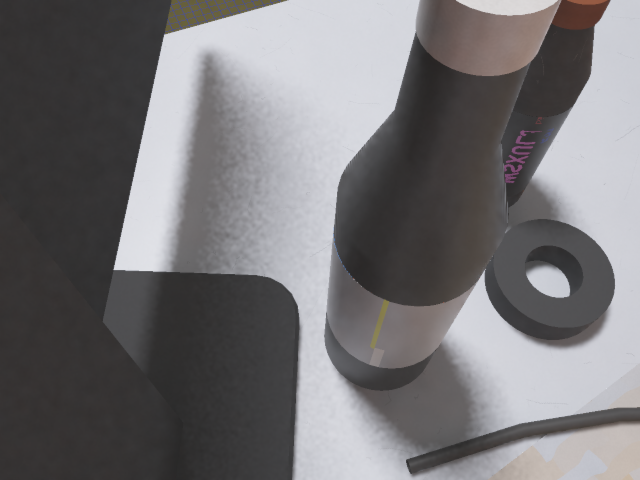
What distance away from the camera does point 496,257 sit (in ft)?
1.10

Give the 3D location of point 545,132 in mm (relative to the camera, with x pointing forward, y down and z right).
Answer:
(307, -55, 115)

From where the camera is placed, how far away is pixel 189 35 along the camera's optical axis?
439 millimetres

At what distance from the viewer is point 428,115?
15.3 cm

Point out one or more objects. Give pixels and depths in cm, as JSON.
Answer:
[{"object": "bottle", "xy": [428, 190], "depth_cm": 17.3}]

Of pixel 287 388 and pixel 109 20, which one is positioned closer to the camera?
pixel 109 20

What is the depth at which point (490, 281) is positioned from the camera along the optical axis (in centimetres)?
33.8

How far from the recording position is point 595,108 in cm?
41.5

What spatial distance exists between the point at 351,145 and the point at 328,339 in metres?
0.14

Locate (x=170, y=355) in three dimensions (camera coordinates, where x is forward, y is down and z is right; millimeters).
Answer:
(312, 60, -77)

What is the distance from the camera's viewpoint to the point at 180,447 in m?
0.29

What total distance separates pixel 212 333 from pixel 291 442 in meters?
0.07

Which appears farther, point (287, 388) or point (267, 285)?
point (267, 285)

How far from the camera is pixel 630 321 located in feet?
1.11

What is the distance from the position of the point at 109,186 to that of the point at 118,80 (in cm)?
4.7

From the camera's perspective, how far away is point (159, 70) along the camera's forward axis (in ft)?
1.38

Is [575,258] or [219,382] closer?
[219,382]

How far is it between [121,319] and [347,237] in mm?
170
